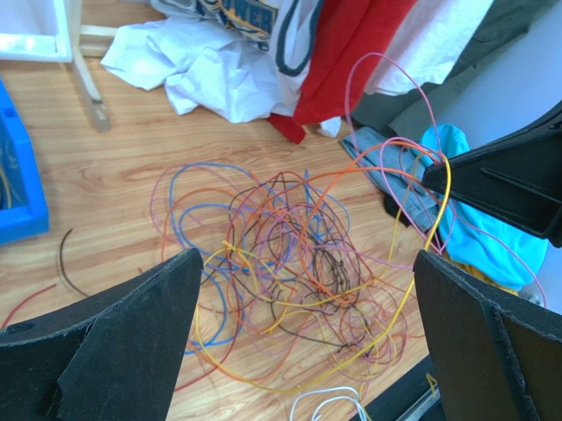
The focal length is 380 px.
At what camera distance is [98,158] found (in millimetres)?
459

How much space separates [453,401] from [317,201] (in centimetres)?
47.6

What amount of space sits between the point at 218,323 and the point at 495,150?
31.5 cm

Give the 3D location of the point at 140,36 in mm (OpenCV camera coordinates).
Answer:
(-192, -240, 538)

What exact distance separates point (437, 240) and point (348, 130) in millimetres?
259

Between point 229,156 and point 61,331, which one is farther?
point 229,156

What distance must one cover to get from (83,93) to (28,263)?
227 mm

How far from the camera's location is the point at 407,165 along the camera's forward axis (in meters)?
0.663

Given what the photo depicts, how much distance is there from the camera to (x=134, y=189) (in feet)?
1.503

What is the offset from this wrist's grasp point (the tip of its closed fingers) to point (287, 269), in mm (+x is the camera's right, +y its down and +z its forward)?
(-1, 55, 336)

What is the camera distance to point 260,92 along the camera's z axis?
24.10 inches

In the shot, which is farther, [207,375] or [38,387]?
[207,375]

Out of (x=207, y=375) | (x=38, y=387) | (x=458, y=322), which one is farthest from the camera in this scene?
(x=207, y=375)

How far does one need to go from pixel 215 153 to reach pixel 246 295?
21.1 centimetres

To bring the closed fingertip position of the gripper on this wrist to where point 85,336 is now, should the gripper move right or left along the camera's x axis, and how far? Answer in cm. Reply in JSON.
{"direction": "left", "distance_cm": 4.8}

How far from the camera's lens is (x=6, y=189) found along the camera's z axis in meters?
0.373

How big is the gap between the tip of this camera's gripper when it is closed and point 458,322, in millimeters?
62

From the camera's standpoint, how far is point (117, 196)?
44.4 centimetres

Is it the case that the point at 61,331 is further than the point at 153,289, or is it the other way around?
the point at 153,289

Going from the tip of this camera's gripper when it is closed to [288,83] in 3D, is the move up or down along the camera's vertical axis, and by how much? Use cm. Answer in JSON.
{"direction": "up", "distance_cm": 17.2}

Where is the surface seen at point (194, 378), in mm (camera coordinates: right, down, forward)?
(-83, 163, 371)

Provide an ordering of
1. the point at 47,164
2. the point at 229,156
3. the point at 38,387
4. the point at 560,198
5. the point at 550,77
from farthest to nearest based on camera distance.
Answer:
the point at 550,77
the point at 229,156
the point at 47,164
the point at 560,198
the point at 38,387

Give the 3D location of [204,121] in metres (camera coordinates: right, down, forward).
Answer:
(-0.110, -0.130, 0.566)

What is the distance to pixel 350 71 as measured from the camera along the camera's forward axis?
40.6 cm

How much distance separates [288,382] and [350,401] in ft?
0.262

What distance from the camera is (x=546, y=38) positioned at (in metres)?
0.586

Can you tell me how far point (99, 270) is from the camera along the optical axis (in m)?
0.390
